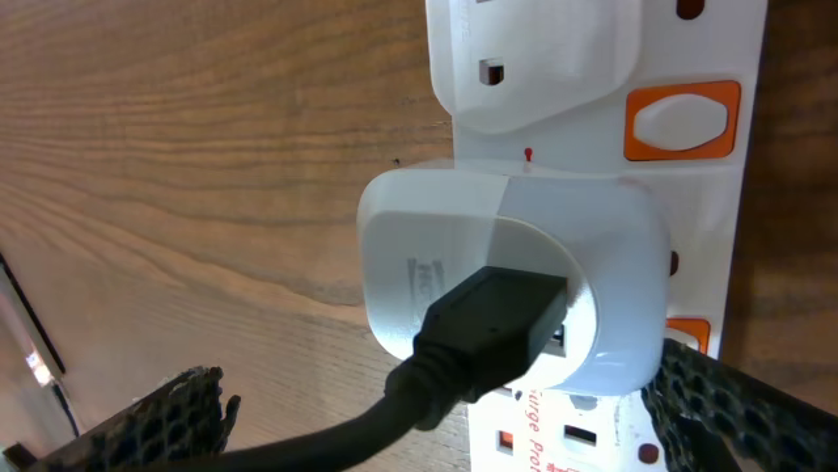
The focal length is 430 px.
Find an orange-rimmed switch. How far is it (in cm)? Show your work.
Pixel: (681, 121)
Opposite edges: (681, 84), (684, 159)
Span in the image = √((684 - 681)² + (159 - 84)²) = 75 px
Actual span ≈ 1.6 cm
Distance = focal length × actual span / span in the image = 430 × 1.6 / 75 = 9.2 cm
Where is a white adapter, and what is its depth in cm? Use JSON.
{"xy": [532, 213], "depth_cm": 7.9}
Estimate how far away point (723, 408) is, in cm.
6.8
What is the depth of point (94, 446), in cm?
6.4
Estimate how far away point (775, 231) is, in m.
0.107
